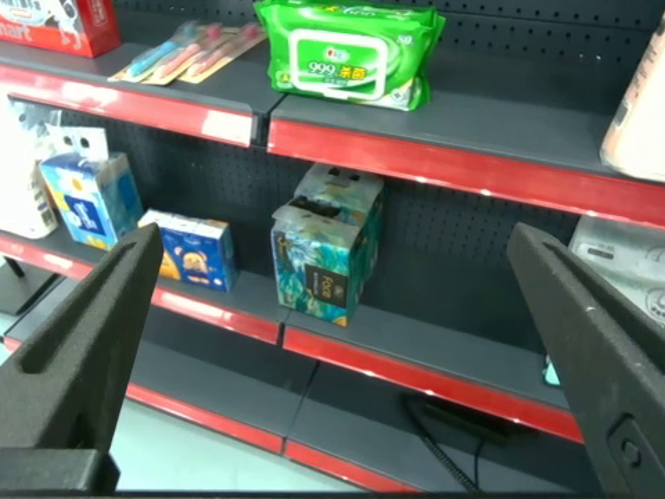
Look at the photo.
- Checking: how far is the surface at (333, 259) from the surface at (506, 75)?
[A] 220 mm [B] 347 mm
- [B] 347 mm
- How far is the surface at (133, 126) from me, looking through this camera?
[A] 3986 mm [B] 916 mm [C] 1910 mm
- [B] 916 mm
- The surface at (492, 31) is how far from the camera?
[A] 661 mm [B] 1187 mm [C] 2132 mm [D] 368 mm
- [A] 661 mm
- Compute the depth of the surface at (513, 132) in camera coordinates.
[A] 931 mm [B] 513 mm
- [B] 513 mm
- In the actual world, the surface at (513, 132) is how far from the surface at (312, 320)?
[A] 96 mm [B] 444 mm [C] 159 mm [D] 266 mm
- [B] 444 mm
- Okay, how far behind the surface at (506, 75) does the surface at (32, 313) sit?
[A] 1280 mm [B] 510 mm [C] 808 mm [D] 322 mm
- [B] 510 mm
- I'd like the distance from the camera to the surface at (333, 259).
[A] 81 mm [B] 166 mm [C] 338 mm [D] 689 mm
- [D] 689 mm
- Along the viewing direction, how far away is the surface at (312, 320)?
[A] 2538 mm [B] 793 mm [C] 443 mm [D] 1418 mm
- [B] 793 mm
